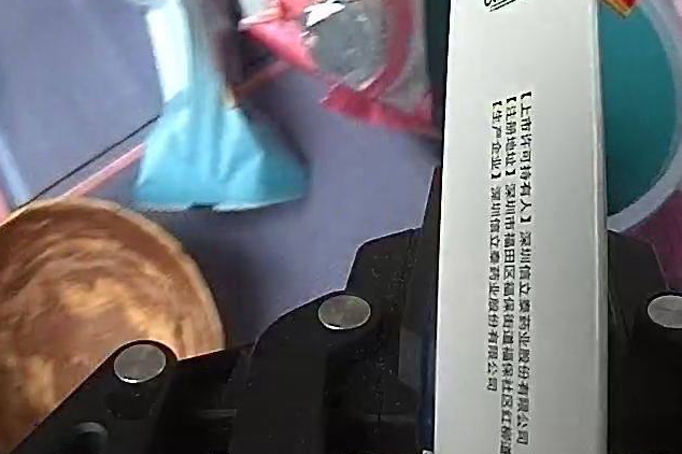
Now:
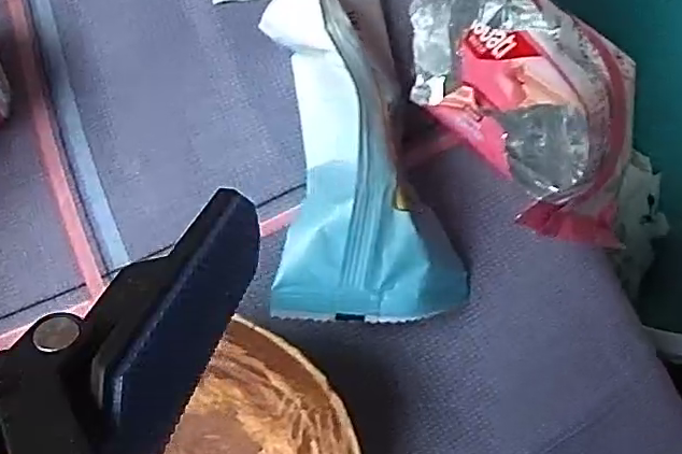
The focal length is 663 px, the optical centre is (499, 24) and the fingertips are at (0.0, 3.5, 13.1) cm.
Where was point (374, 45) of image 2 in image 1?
out of view
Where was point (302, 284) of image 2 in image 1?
[160, 181]
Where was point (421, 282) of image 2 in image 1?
[257, 171]
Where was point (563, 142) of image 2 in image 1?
[352, 33]
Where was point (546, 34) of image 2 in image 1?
out of view
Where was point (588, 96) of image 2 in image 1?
out of view
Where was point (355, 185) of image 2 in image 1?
[189, 92]
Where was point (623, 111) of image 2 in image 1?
[409, 8]
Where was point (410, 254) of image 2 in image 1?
[244, 147]
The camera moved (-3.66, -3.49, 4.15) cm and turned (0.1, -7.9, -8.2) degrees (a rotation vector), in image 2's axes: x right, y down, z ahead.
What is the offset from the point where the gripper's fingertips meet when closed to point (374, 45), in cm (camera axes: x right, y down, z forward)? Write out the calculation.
Same point in image 1: out of view, so can't triangulate
Depth ≈ 22.9 cm
Right of the camera = (x − centre x) × depth / focal length = (374 − 499) × 22.9 / 663 = -4.3 cm
Down from the camera = (y − centre y) × depth / focal length = (45 − 24) × 22.9 / 663 = 0.7 cm
Offset = (right, down, depth) − fingertips = (-4.3, 0.7, 22.9) − (0.0, 3.5, 13.1) = (-4.3, -2.8, 9.8) cm
If I closed now, would that point be between the fingertips? no
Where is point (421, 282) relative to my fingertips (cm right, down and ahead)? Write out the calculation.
Same point in image 1: (257, 171)
Lens distortion: significant, but it mostly cancels in the depth
Without the rotation = (257, 171) rotated by (-0.1, 7.9, 8.2) degrees = (338, 138)
Disparity in y = 138 − 282 = -144 px
Pixels from centre = 138 − 24 = 114 px
Depth = (focal length × move down − pixels from centre × move ahead) / disparity = (663 × (-3.49) − 114 × 4.15) / (-144) = (-2313.87 − 473.1) / (-144) = -2786.97 / (-144) = 19.4 cm
Right of the camera ≈ -2.4 cm
Down from the camera ≈ 8.0 cm
Offset = (right, down, depth) − fingertips = (-2.4, 8.0, 19.4) − (0.0, 3.5, 13.1) = (-2.4, 4.5, 6.3) cm
If I closed now, would that point be between the fingertips? no
